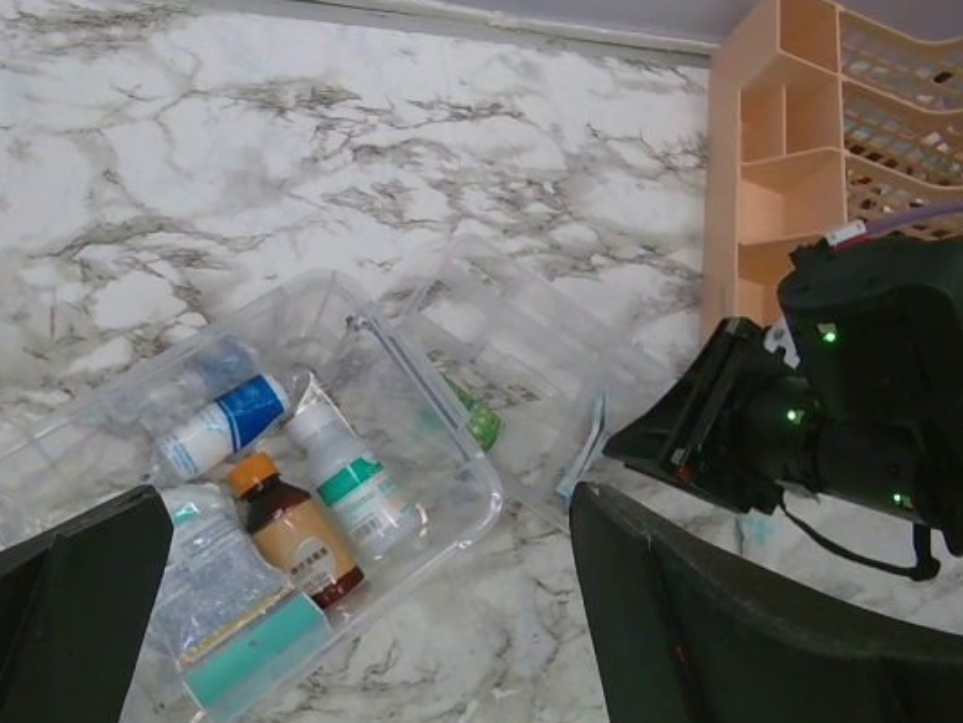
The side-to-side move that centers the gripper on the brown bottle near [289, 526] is 5.7 cm left.
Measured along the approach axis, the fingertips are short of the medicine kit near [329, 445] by 18.1 cm.
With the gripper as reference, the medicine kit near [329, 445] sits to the left.
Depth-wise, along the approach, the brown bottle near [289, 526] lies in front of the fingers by 13.0 cm.
